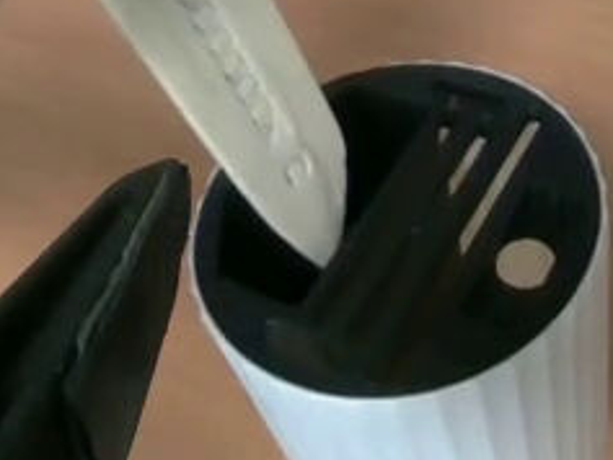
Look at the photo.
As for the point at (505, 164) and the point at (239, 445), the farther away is the point at (239, 445).
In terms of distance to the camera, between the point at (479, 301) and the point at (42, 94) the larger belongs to the point at (42, 94).
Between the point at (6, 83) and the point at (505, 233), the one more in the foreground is the point at (505, 233).
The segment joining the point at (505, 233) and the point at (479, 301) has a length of 0.03m.
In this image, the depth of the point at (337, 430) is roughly 0.29m.
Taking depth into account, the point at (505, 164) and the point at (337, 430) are 0.11m apart.
